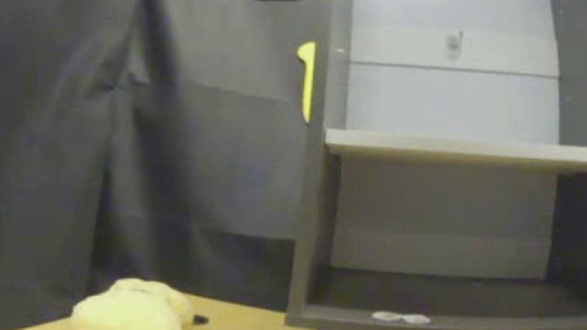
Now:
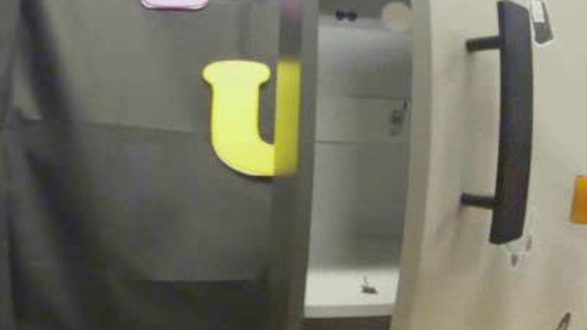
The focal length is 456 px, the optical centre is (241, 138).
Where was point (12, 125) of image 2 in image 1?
[124, 85]
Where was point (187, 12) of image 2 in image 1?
[286, 1]
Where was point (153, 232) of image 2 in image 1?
[238, 186]
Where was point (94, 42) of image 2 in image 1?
[203, 20]
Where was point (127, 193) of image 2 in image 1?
[219, 149]
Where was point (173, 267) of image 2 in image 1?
[253, 223]
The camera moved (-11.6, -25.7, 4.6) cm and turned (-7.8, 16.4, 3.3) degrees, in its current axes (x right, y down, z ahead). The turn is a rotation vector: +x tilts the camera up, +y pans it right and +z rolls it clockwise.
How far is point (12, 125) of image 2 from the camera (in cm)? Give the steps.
Same point in image 1: (124, 85)
Lens distortion: too large to triangulate
Estimated depth ≈ 104.1 cm
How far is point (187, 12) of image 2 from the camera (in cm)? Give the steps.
Same point in image 1: (286, 1)
Lens distortion: too large to triangulate
Estimated depth ≈ 110.4 cm
